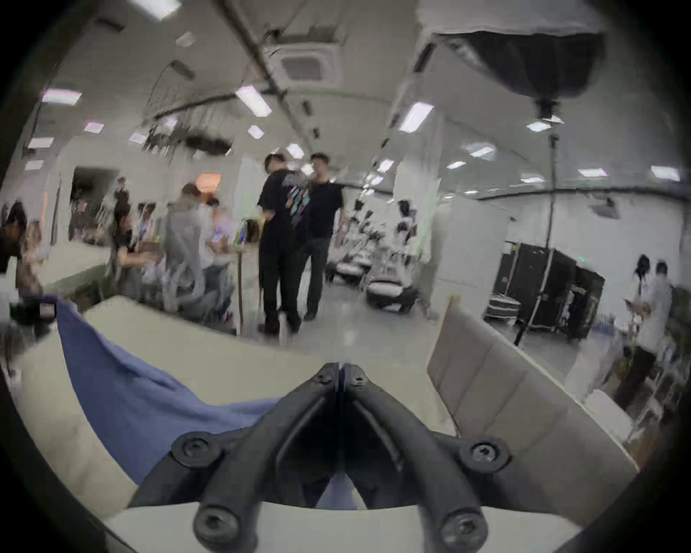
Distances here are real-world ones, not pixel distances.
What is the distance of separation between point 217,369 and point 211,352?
0.142 meters

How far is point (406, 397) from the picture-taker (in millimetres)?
728

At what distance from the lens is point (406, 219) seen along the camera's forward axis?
3.129 metres

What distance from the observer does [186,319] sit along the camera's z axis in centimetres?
111.2

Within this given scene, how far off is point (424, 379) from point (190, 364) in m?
1.078

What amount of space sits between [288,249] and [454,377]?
154.5cm

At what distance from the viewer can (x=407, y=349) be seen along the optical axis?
2078mm

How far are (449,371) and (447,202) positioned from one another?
2560 millimetres

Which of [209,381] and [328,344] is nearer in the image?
[209,381]

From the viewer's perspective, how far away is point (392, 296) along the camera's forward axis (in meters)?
2.786

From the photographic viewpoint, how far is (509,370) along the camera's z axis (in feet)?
1.234

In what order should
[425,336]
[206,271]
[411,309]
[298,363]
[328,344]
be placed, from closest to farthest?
[298,363], [206,271], [328,344], [425,336], [411,309]

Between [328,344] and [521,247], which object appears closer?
[328,344]

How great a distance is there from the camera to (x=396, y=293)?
110.82 inches

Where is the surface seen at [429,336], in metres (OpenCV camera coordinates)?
(1.054, 0.752, 2.379)

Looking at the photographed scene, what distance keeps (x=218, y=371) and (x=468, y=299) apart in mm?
3193

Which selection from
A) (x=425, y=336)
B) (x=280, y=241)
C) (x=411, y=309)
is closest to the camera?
(x=280, y=241)

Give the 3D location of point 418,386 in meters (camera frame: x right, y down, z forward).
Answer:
(0.325, 0.489, 0.796)

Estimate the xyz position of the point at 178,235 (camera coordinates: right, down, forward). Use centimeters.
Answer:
(-104.2, -25.4, 98.3)

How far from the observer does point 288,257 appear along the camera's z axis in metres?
1.747

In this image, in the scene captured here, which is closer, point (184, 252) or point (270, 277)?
point (184, 252)

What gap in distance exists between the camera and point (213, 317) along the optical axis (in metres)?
1.405

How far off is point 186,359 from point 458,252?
10.254ft
